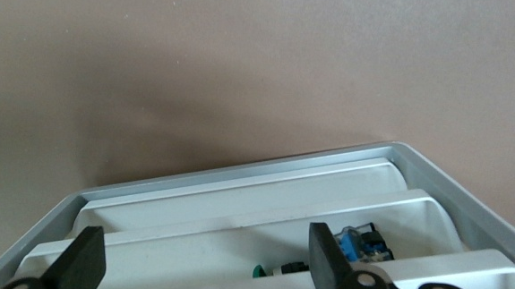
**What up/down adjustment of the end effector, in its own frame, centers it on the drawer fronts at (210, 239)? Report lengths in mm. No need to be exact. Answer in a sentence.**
Shift 22 mm down to line up.

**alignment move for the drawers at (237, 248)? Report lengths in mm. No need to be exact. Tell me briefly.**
Roughly 14 mm right and 28 mm down.

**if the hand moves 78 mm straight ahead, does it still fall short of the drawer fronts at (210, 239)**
Nope.

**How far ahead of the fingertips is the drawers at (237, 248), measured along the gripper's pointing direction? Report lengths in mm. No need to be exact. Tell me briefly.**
Estimated 38 mm.

